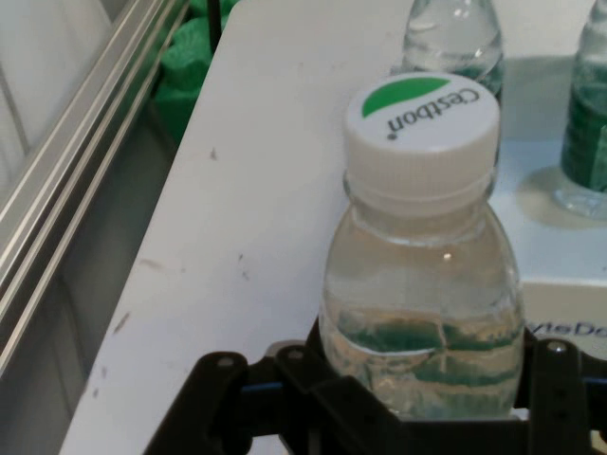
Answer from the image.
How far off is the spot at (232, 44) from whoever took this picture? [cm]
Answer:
65.0
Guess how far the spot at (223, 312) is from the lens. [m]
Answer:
0.410
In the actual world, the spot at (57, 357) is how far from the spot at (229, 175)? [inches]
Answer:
13.8
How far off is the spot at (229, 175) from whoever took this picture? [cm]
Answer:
50.6
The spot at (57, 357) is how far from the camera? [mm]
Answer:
685
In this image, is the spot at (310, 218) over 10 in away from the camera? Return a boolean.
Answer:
true
